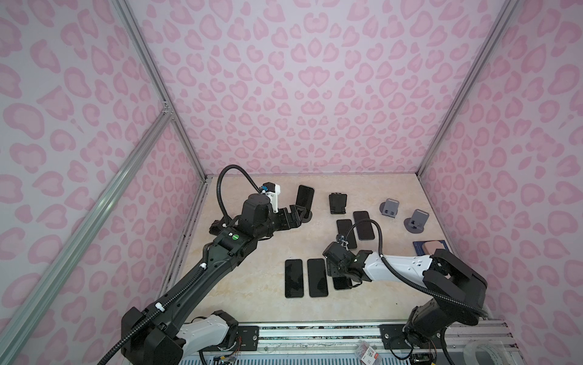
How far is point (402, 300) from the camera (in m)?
0.838
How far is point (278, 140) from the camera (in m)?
1.098
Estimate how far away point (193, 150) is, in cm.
112.0
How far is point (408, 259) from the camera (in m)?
0.537
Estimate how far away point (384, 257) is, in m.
0.587
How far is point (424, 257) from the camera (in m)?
0.512
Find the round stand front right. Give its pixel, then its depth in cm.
(416, 224), 97.8 cm
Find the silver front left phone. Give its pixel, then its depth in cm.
(359, 215), 105.4 cm
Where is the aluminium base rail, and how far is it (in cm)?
(463, 332), 76.3 cm
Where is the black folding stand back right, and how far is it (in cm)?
(338, 197), 102.8 cm
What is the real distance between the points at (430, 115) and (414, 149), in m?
0.183
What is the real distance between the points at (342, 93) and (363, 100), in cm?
10.1
